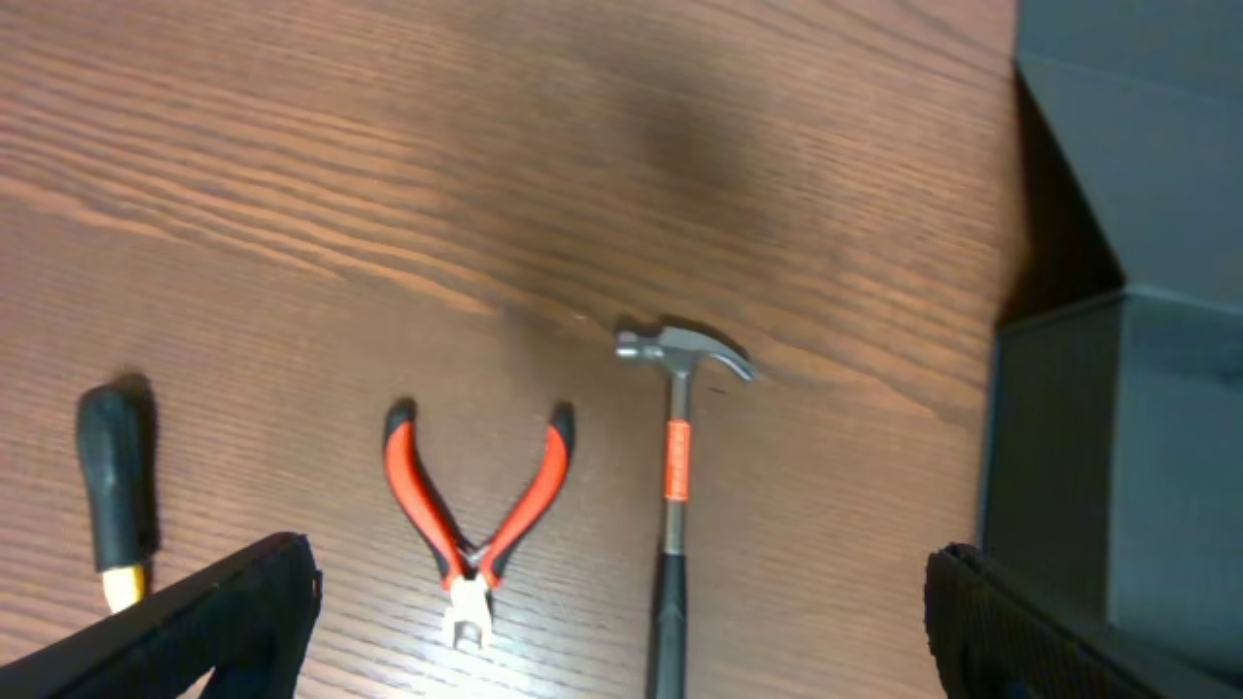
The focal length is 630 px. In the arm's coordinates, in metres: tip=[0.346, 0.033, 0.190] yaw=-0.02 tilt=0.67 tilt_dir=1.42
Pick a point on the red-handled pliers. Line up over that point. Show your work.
Red-handled pliers: at (472, 564)
Where the gripper would land: (577, 514)
Offset right in the picture ≈ -0.046 m
Offset up in the picture ≈ -0.021 m
Picture right, in the arm's axes = (cos(yaw), sin(yaw)) = (cos(-0.02), sin(-0.02)) = (1.000, -0.020)
Picture up, in the arm's axes = (-sin(yaw), cos(yaw)) = (0.020, 1.000)
Move = offset right × picture right + offset up × picture up = -0.046 × (1.000, -0.020) + (-0.021) × (0.020, 1.000) = (-0.046, -0.020) m
Target = tip + move = (0.346, 0.033) + (-0.046, -0.020) = (0.300, 0.013) m
Length of the move = √((-0.046)² + (-0.020)²) = 0.050 m
Lined up before moving (within 0.02 m)? 0.050 ≥ 0.02, so no
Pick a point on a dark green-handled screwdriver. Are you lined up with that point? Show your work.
Dark green-handled screwdriver: at (113, 406)
Where the gripper would land: (577, 514)
Offset right in the picture ≈ -0.197 m
Offset up in the picture ≈ 0.042 m
Picture right, in the arm's axes = (cos(yaw), sin(yaw)) = (cos(-0.02), sin(-0.02)) = (1.000, -0.020)
Picture up, in the arm's axes = (-sin(yaw), cos(yaw)) = (0.020, 1.000)
Move = offset right × picture right + offset up × picture up = -0.197 × (1.000, -0.020) + 0.042 × (0.020, 1.000) = (-0.196, 0.046) m
Target = tip + move = (0.346, 0.033) + (-0.196, 0.046) = (0.150, 0.079) m
Length of the move = √((-0.196)² + 0.046²) = 0.201 m
Lined up (within 0.02 m)? 0.201 ≥ 0.02, so no
